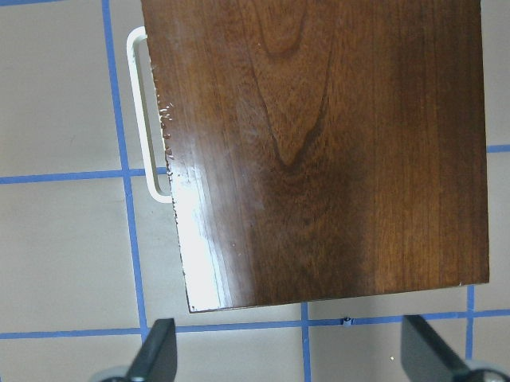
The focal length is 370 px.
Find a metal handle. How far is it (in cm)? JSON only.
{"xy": [137, 36], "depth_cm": 34.4}
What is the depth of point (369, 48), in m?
0.286
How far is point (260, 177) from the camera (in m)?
0.303
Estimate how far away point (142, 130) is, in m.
0.377
